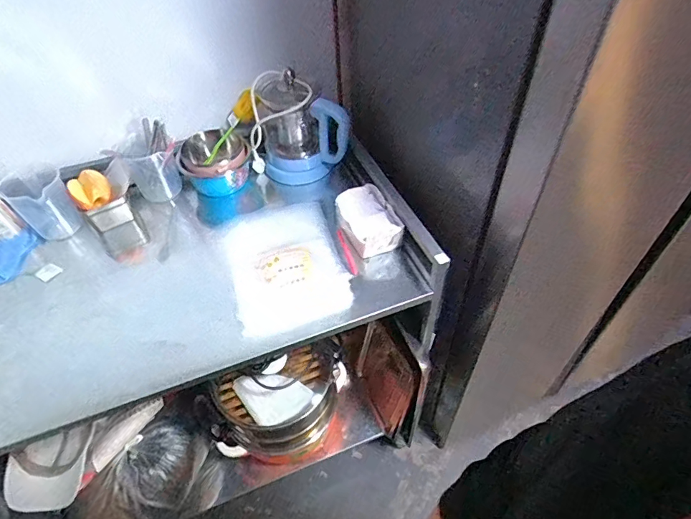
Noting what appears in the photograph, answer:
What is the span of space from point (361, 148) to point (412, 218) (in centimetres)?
26.9

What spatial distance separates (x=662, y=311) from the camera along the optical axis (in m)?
1.558

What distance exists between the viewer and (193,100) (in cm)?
106.6

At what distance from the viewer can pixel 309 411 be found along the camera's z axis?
1124 millimetres

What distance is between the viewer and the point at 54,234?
97.4cm

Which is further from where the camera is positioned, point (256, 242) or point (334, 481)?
point (334, 481)

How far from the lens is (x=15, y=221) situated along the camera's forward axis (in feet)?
3.123

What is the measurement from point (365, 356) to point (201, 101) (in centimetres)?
90.9

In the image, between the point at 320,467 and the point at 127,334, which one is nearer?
the point at 127,334

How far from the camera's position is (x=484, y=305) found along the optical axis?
3.881ft

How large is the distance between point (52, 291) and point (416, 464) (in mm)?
1169

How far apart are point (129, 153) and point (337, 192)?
1.666ft

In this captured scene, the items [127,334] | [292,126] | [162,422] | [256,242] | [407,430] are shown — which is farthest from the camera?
[407,430]

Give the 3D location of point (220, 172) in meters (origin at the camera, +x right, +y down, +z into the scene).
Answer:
(-0.291, -0.203, 0.975)

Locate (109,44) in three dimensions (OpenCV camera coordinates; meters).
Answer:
(-0.533, -0.486, 0.946)

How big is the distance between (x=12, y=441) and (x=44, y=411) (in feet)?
0.184

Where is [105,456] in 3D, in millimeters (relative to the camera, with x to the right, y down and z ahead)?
(-611, 501, 1065)

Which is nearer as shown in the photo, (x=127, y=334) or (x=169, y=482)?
(x=127, y=334)

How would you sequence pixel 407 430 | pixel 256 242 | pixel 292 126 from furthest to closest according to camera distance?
pixel 407 430 → pixel 292 126 → pixel 256 242

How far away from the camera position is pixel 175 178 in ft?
3.392

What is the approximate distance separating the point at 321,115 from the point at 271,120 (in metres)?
0.121

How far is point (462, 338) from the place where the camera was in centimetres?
125.4

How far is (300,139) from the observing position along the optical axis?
3.423 feet
